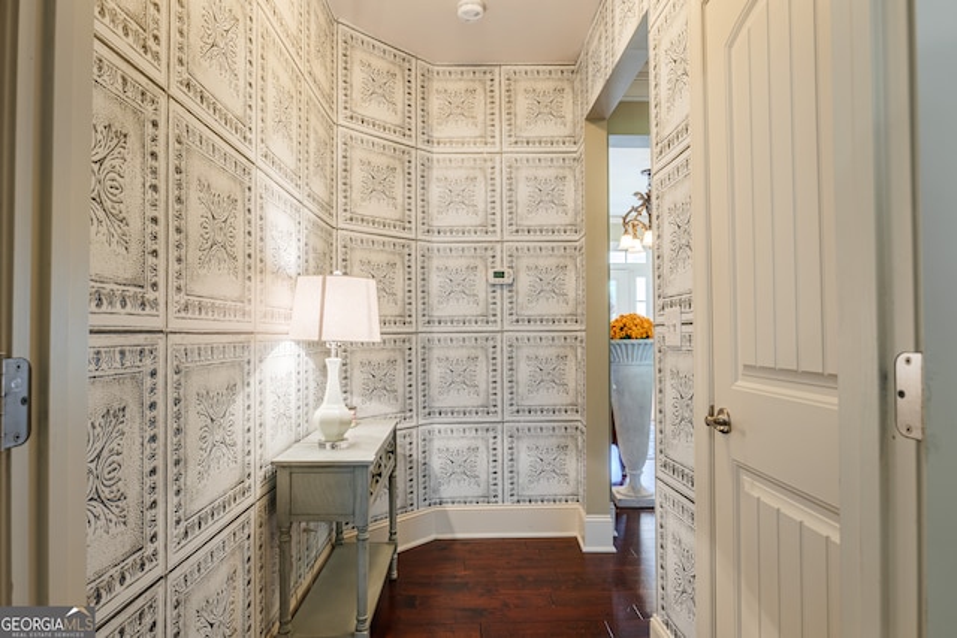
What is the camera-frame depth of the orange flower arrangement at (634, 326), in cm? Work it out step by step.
Edge pixels: (609, 327), (653, 326)
Actual size across the line of sight ≈ 31.8 cm
Size in pixels = √((653 - 609)² + (327 - 326)²) = 44 px
Focal length ≈ 470 px
Depth = focal length × actual size / size in pixels = 470 × 31.8 / 44 = 339.7 cm
